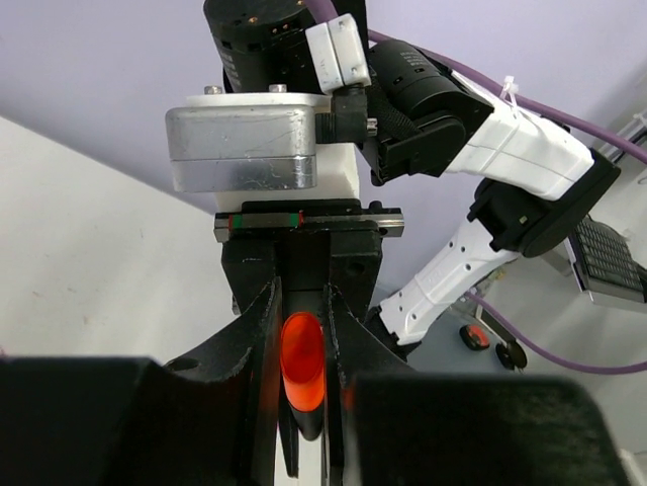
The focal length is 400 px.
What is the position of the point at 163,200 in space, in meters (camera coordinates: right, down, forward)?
(-0.282, -0.079, 0.702)

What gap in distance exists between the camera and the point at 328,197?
6.51 inches

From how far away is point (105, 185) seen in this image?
650mm

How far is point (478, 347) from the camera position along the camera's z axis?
3.002 ft

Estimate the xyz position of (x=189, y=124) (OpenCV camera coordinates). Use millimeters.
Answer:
(-36, -33, 106)

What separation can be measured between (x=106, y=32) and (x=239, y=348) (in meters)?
0.697

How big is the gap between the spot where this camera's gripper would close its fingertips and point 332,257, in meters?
0.017

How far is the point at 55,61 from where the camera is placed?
0.626m

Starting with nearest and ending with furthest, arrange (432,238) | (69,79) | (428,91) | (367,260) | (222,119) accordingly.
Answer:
(222,119), (367,260), (428,91), (69,79), (432,238)

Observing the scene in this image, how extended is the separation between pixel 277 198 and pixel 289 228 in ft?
0.053

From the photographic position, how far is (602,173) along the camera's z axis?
14.13 inches

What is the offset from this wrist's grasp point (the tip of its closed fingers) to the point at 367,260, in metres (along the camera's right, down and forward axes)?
(0.024, -0.012, 0.005)

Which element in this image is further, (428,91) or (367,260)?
(428,91)

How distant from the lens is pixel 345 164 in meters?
0.151

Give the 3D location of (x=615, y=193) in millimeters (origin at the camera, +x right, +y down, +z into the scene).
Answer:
(626, -110, 835)

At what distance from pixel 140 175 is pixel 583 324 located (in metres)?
1.244

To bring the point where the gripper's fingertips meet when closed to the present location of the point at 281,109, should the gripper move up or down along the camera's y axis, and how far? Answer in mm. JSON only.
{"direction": "up", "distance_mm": 54}

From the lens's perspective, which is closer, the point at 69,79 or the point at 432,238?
the point at 69,79

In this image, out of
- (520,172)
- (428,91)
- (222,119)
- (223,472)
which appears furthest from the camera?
(520,172)

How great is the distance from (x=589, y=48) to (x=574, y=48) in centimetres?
2.4

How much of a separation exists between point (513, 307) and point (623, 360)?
0.456 metres

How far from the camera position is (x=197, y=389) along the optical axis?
43 mm

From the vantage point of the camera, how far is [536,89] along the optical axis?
0.661 meters

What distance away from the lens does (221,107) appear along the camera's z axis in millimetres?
107

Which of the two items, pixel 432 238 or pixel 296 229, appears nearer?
pixel 296 229

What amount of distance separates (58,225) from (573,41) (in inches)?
32.33

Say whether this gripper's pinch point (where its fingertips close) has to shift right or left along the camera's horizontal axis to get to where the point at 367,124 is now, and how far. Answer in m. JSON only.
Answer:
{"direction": "right", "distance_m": 0.020}
